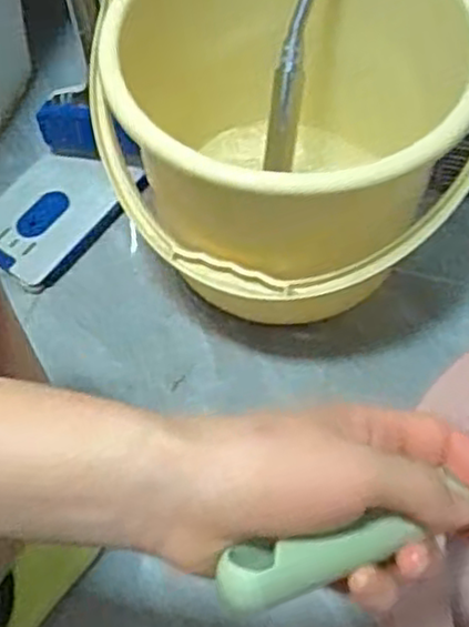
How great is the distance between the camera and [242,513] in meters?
0.273

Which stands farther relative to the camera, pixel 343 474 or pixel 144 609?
pixel 144 609

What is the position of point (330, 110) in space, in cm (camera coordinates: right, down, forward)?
(10.4, -21.9, 83.2)

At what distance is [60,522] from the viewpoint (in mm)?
279

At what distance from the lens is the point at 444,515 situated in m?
0.297

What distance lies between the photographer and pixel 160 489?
0.273 m

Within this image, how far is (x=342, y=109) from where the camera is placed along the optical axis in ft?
2.714

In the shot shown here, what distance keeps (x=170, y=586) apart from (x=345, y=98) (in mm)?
505

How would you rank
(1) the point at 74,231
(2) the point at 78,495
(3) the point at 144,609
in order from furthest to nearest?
1. (1) the point at 74,231
2. (3) the point at 144,609
3. (2) the point at 78,495

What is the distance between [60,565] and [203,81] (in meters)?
0.511

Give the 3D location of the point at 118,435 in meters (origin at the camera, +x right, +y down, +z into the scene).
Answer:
(-0.041, 0.042, 0.276)

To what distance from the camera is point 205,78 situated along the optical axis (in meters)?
0.843

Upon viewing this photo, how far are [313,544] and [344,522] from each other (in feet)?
0.044

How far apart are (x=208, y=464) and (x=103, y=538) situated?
0.047 m

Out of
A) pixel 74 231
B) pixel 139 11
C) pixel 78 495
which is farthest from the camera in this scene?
pixel 74 231

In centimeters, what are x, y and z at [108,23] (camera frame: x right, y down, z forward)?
(-10.5, -24.0, 62.6)

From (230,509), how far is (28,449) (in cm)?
7.2

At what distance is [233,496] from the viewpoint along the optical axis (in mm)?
271

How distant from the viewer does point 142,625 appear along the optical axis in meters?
0.652

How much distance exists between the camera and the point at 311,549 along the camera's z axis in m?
0.283

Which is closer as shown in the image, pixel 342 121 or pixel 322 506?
pixel 322 506

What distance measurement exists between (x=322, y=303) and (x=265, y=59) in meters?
0.275

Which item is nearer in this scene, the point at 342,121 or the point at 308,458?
the point at 308,458
